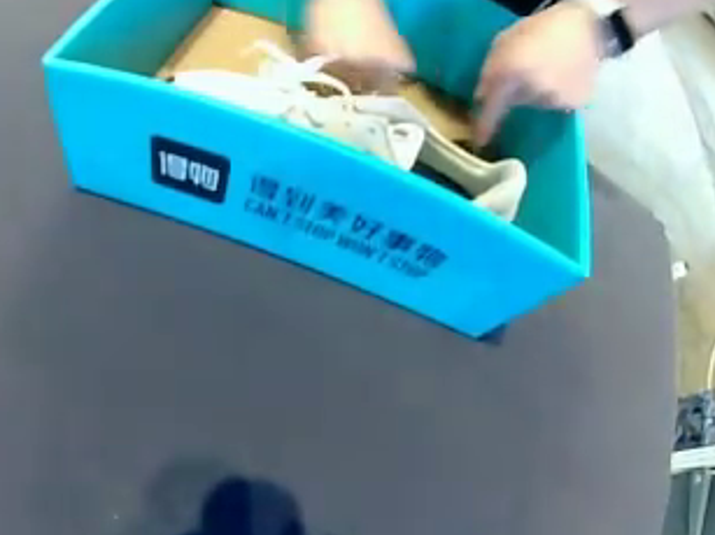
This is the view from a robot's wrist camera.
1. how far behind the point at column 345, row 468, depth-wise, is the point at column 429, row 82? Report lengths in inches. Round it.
8
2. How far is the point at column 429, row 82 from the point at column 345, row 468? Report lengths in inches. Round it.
17
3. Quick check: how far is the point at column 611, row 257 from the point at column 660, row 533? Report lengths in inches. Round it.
13
